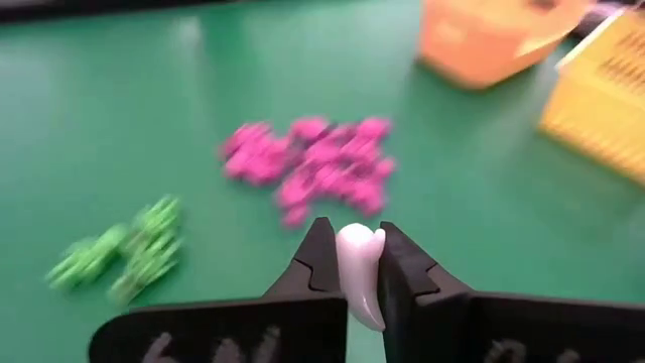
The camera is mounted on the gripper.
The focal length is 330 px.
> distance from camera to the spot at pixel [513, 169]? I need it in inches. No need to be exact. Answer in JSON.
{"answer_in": 10}
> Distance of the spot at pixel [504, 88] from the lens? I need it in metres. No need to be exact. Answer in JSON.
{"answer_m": 0.32}
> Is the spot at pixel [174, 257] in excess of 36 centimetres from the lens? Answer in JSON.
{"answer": false}
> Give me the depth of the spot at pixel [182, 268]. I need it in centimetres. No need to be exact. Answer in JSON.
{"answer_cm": 17}
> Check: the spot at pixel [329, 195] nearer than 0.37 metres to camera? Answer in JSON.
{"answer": true}
